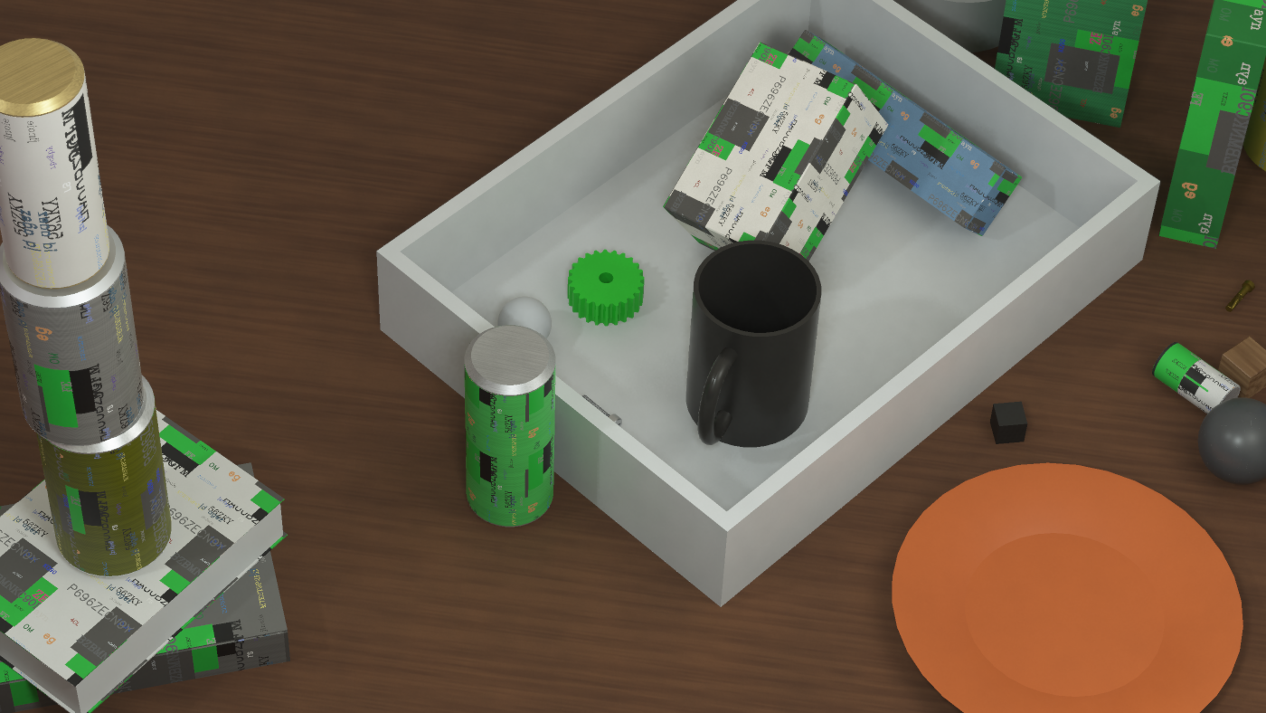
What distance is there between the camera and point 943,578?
1.884 meters

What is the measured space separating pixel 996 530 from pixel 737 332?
202 mm

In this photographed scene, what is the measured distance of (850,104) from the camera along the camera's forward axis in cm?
198.2

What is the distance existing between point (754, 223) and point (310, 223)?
30.1 cm

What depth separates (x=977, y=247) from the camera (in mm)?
2065

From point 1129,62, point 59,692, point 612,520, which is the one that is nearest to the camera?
point 59,692

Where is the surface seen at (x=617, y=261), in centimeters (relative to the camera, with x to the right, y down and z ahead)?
(-1.0, -6.1, 202.2)

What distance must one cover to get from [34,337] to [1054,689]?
0.628 meters

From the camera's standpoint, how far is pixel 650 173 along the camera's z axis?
2.098m

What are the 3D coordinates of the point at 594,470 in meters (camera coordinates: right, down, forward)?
(-0.023, 0.069, 1.899)

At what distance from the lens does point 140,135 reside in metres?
2.111

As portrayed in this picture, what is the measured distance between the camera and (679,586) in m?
1.886

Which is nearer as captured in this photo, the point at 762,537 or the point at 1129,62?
the point at 762,537

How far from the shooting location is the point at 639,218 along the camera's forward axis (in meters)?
2.072

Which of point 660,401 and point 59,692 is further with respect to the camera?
point 660,401

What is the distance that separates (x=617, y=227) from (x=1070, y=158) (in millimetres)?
298

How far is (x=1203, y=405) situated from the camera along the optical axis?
1971 millimetres
